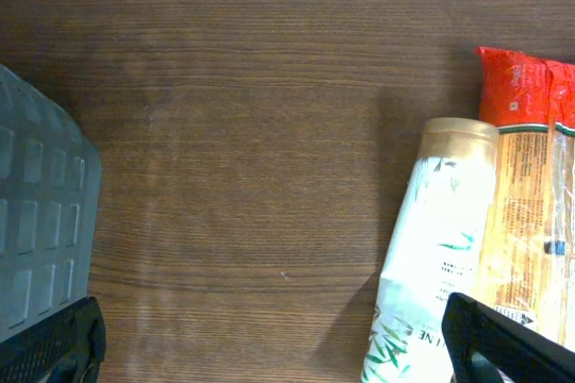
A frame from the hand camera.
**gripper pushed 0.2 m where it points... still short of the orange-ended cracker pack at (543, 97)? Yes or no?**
no

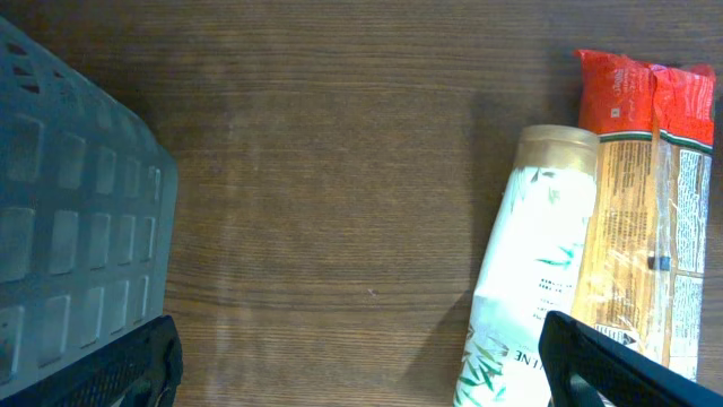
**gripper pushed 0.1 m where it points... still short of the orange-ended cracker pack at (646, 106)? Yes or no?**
yes

